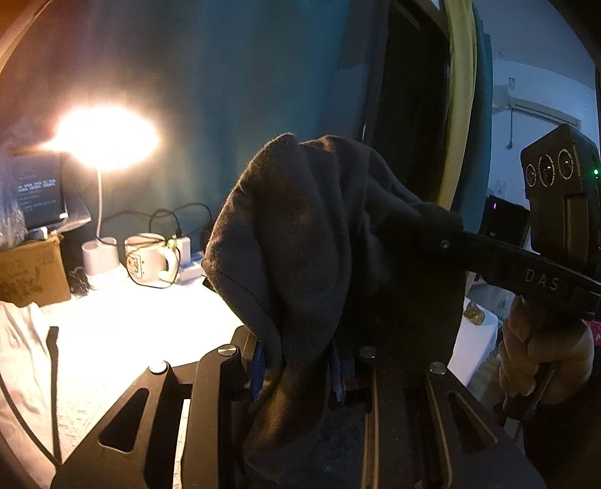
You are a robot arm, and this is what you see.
Measured from the camera, is the spot at (414, 346) farther than the spot at (368, 73)?
Nope
In this picture, how far from the camera is the spot at (411, 79)? In inches, please. Number only.
30.9
In this image, which is closer: the spot at (251, 252) or the spot at (463, 149)?
spot at (251, 252)
camera to the spot at (432, 155) distance pls
In inches, please. Number only.
37.9
How long would a straight line from the spot at (432, 155) to the spot at (251, 252) be? In inches, please. Number only.
47.9
Find the distance between the spot at (133, 305) and the camera. In inches, please. Number only.
13.6
Now find how far the spot at (133, 305) is from the spot at (411, 79). In inches, please. Number only.
52.3
How far does the spot at (414, 346) sit from the spot at (368, 73)? In inches, please. Number only.
37.6
